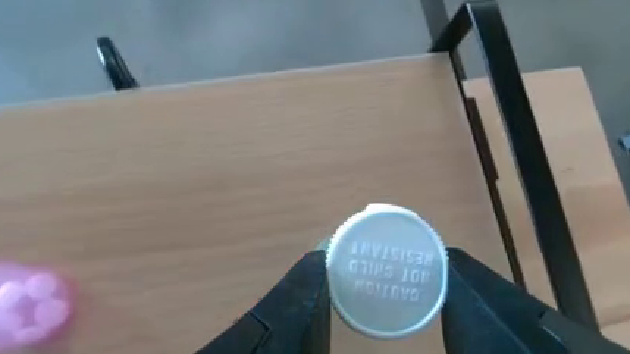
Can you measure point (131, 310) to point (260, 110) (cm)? 8.2cm
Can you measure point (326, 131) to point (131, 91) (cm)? 7.2cm
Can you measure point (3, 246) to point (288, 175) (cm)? 9.5cm
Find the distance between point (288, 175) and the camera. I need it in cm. 17.2cm
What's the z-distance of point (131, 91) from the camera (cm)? 17.6cm
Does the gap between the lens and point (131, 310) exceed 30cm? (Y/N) N
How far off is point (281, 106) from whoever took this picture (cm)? 17.9cm
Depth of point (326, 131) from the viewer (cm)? 17.7cm
